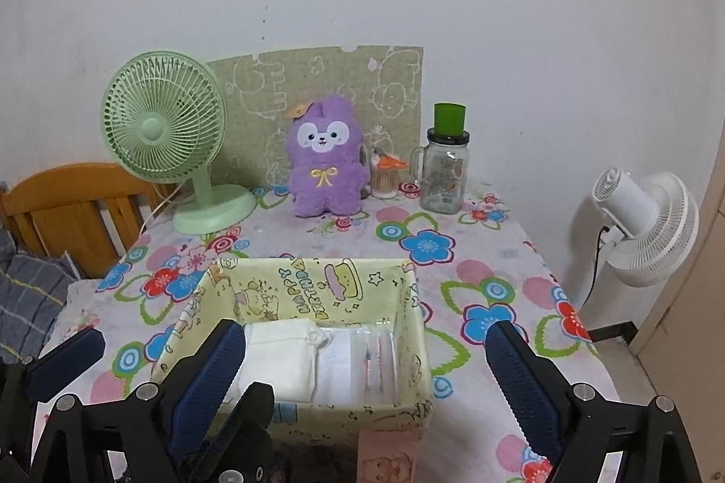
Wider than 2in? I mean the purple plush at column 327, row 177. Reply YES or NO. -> YES.
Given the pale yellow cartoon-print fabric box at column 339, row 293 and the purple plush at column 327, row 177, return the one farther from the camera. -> The purple plush.
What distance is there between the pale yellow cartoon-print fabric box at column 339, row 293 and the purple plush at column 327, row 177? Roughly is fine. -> Approx. 0.28m.
